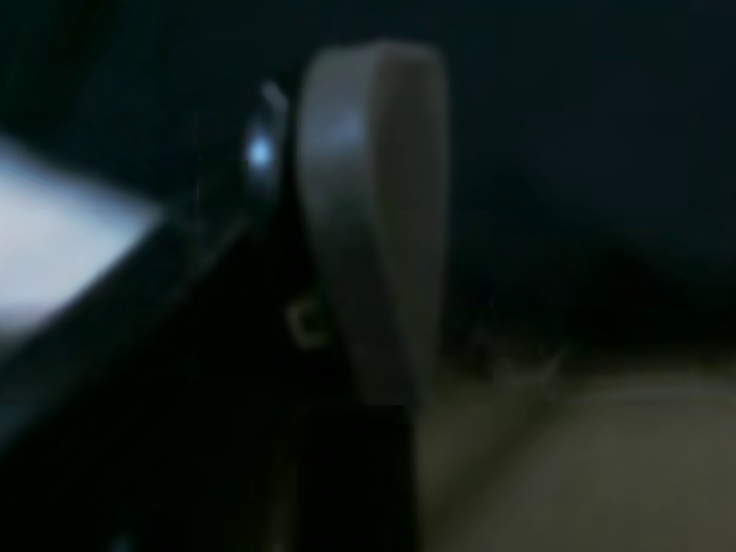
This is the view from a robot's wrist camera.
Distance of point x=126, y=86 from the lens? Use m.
In this image, the depth of point x=126, y=86 is roughly 0.154 m.
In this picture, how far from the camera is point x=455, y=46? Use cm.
Looking through the camera, point x=455, y=46 is about 14.4 cm away.
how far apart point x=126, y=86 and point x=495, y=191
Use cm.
Taking depth into account, point x=126, y=86 and point x=495, y=191 are 6.4 cm apart.
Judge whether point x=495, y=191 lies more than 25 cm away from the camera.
No
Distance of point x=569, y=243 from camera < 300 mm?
Yes
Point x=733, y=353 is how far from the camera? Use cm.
From the viewpoint of this photo, point x=733, y=353 is 14.5 cm away.
